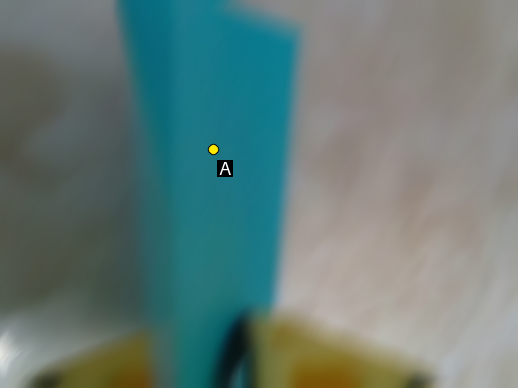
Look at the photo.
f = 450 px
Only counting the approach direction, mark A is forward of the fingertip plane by 38mm.
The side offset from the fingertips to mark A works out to 5mm left.
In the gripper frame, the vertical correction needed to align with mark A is 25mm up.
